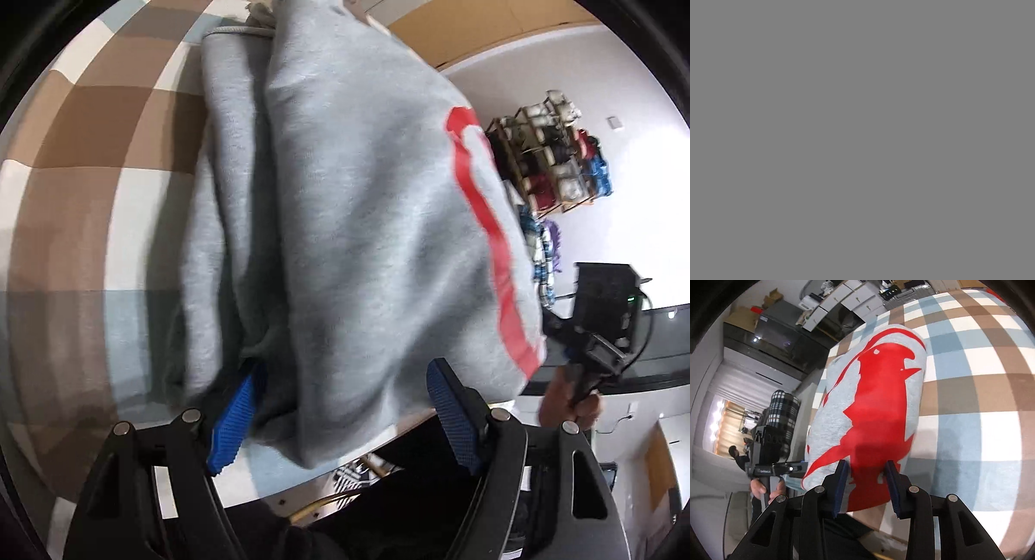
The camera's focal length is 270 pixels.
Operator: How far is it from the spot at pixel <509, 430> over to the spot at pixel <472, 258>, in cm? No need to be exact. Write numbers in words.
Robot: eight centimetres
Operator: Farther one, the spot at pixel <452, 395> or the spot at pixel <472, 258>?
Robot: the spot at pixel <472, 258>
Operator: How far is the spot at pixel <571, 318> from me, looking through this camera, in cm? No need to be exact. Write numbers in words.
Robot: twenty-two centimetres
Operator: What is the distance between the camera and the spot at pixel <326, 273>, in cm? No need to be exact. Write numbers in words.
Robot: ten centimetres
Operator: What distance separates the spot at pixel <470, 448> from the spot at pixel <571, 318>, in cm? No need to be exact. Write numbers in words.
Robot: twenty-six centimetres
